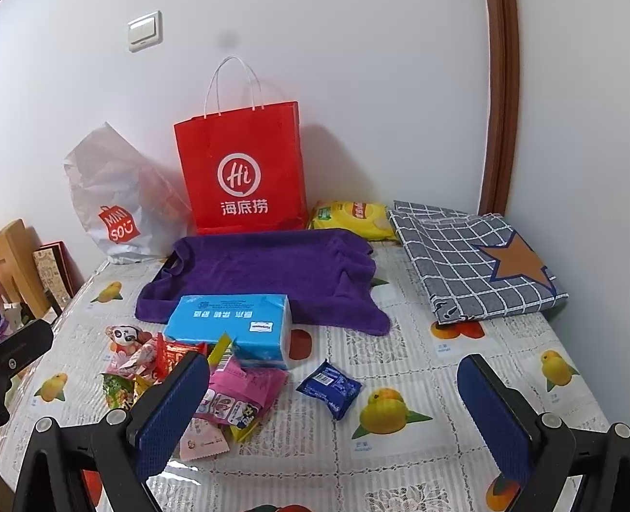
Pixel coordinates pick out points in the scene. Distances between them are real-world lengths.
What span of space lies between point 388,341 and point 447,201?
46.1 centimetres

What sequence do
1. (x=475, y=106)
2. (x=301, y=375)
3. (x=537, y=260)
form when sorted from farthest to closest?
(x=475, y=106) → (x=537, y=260) → (x=301, y=375)

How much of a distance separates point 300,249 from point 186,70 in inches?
18.65

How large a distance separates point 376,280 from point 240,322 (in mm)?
237

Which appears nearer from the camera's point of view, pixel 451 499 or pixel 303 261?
pixel 451 499

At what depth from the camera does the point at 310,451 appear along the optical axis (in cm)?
24.9

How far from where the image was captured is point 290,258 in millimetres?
542

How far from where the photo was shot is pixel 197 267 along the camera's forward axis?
0.545 metres

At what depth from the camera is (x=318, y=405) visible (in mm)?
299

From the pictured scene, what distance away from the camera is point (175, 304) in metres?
0.408

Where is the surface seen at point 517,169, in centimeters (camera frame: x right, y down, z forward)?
(45.6, -20.5, 54.4)

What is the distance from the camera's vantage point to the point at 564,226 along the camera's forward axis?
40.1cm

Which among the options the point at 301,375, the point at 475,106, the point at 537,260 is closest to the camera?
the point at 301,375

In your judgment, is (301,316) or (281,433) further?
(301,316)

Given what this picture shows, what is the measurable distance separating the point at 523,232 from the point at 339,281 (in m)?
0.449

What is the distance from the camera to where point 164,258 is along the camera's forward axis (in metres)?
0.588

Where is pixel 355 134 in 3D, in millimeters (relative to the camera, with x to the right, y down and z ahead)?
(84, -265, 604)

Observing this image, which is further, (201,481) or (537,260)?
(537,260)

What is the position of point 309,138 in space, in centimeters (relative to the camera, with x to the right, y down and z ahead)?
(-1.5, -25.4, 60.8)

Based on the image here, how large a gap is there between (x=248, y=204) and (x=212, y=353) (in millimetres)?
329

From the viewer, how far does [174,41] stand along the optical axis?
0.474m

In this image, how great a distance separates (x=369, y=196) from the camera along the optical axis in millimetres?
673

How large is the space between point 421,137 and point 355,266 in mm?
370
